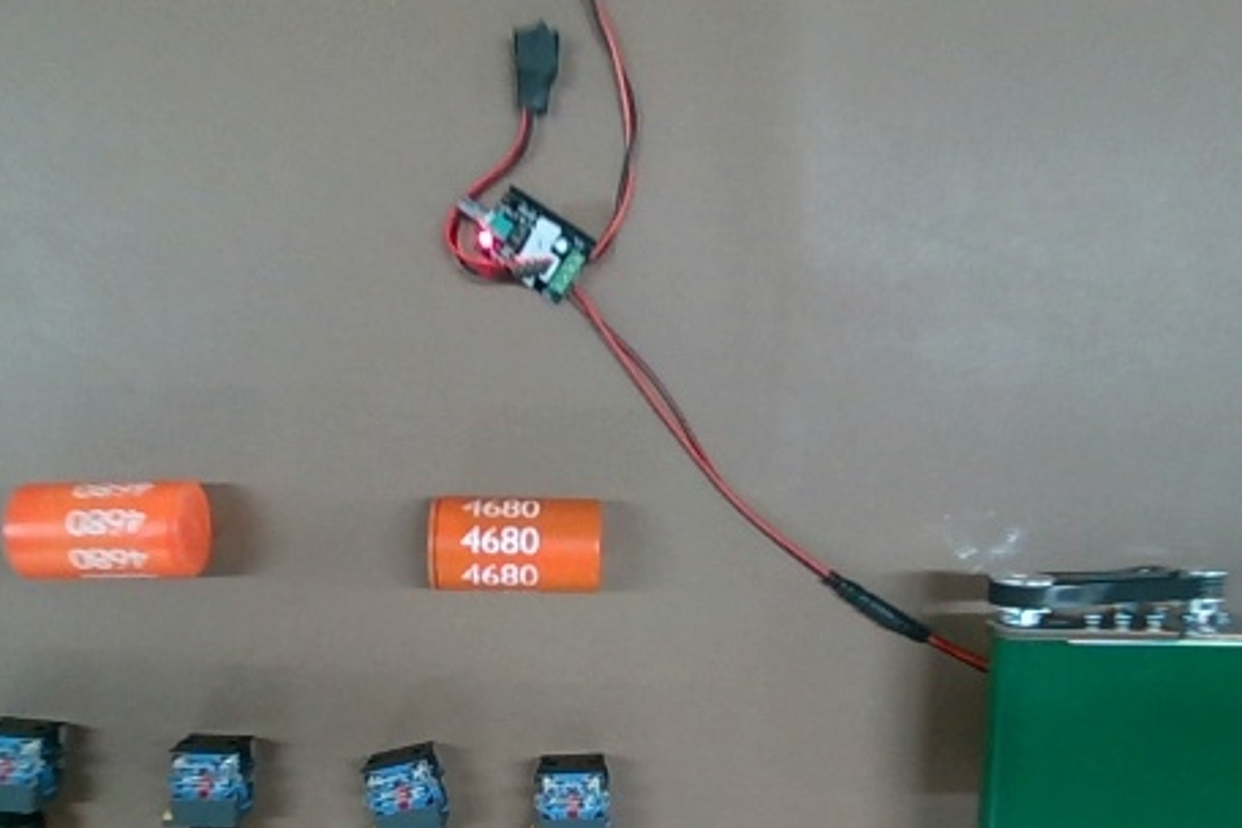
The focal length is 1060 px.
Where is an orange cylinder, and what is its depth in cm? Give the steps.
Location: (69, 529)
Edge pixels: (3, 532), (210, 527)
Apparent size = √((210 - 3)² + (532 - 527)²) = 207 px
Physical size ≈ 9.0 cm
Distance from the camera = focal length · physical size / apparent size = 1060 · 9.0 / 207 = 46.1 cm
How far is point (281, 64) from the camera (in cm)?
49.2
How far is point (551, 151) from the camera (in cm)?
50.0
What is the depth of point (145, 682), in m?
0.536
